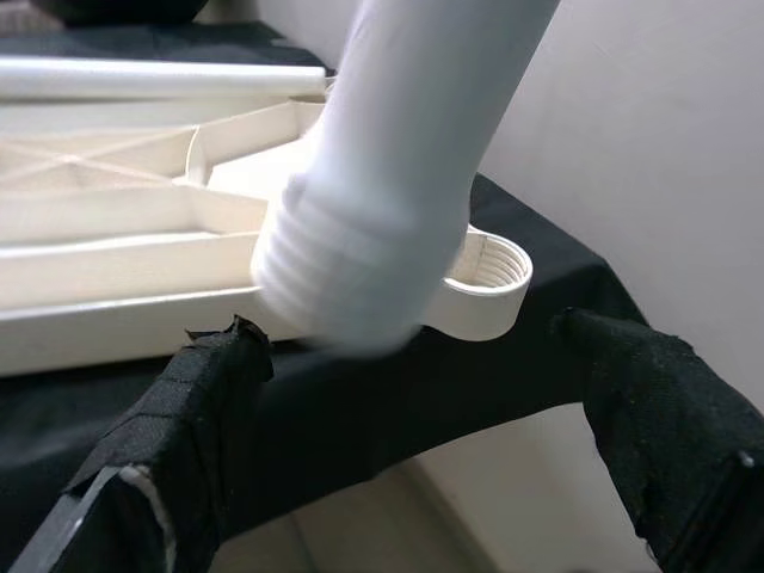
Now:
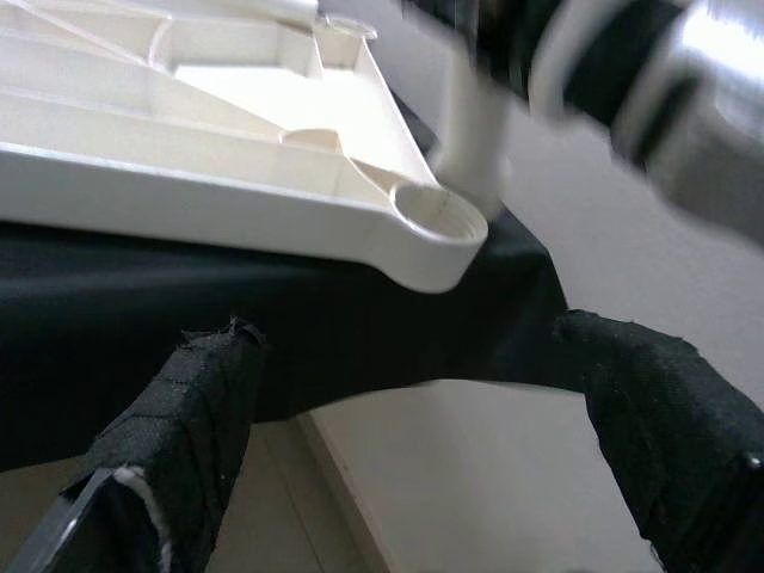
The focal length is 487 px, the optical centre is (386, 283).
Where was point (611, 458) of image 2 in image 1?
on the gripper
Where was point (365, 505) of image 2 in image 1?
[490, 538]
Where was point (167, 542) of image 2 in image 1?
on the gripper
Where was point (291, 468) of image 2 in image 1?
[409, 514]
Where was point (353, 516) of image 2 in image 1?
[481, 551]
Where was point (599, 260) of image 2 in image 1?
[650, 256]
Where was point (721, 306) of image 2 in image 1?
out of view
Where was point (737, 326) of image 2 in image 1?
out of view
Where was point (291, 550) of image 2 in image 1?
out of view
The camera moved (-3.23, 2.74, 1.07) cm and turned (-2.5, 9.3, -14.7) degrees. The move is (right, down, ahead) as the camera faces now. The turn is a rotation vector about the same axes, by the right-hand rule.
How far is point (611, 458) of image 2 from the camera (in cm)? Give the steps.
Match in image 1: it moves with the camera, so can't triangulate
Depth: about 8.4 cm
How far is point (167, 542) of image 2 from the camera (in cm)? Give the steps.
Match in image 1: it moves with the camera, so can't triangulate
Depth: about 6.3 cm
